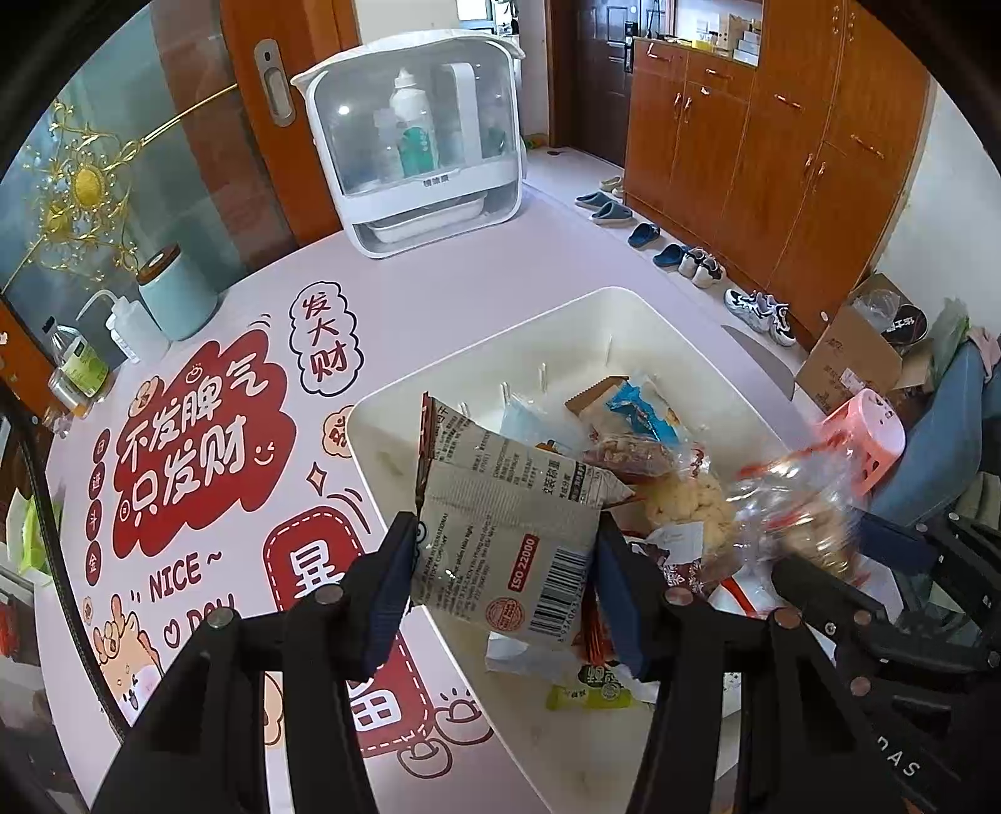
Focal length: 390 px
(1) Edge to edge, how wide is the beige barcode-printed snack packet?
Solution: 5.1 cm
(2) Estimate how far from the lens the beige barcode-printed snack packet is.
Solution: 10.2 cm
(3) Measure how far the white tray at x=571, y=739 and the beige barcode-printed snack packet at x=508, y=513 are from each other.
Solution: 21.6 cm
